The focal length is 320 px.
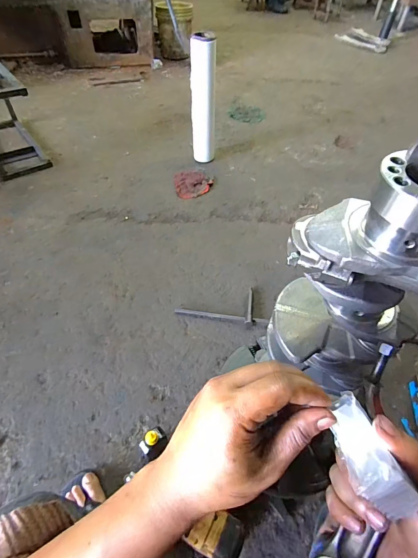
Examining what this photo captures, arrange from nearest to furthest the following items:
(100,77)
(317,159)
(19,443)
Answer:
(19,443) → (317,159) → (100,77)

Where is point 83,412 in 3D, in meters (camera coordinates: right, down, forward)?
(-0.322, 0.343, 0.818)

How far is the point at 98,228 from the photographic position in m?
1.234

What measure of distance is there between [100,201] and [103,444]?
944 millimetres

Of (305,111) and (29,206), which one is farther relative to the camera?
(305,111)

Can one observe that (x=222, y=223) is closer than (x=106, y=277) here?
No

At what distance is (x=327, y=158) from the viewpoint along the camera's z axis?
163.4 cm

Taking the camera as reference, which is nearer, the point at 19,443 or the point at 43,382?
the point at 19,443

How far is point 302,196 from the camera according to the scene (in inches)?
56.22

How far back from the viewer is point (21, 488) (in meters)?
0.710

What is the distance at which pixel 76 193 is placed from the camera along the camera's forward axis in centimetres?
137.2

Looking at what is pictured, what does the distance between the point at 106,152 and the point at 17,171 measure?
418 mm

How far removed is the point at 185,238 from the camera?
1225 mm

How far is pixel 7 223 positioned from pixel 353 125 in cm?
189.8

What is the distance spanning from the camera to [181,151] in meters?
1.617

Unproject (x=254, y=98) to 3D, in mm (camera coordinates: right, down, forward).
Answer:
(287, -1141, 2007)

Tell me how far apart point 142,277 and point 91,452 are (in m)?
0.552

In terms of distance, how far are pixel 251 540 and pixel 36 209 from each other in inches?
52.17

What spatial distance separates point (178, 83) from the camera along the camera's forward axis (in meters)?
2.084

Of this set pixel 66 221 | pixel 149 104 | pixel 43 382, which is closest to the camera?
pixel 43 382

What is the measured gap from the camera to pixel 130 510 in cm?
22.2

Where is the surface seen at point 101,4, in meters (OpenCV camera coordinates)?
(-0.723, -1.842, 2.143)

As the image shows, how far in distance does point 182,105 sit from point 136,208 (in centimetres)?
90.4
